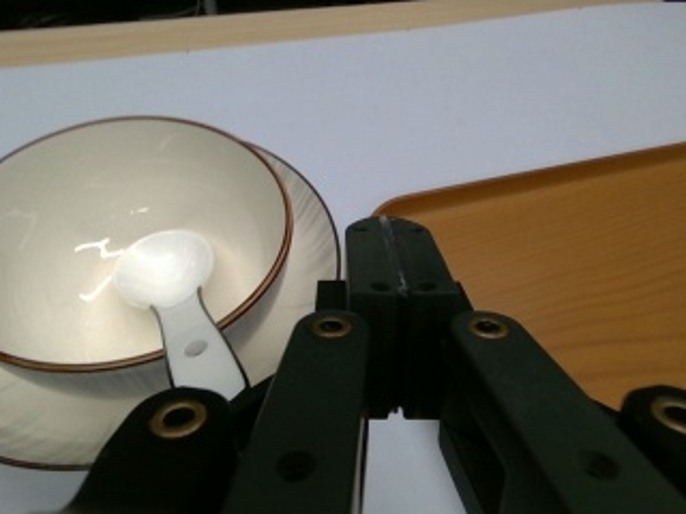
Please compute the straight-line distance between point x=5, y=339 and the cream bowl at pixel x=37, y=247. approximately 4.5cm
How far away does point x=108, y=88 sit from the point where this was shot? approximately 32.9cm
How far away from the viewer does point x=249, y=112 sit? approximately 31.7cm
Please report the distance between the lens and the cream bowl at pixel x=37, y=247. approximately 18.2cm
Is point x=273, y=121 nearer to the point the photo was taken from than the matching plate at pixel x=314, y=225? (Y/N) N
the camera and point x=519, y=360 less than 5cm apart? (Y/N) N
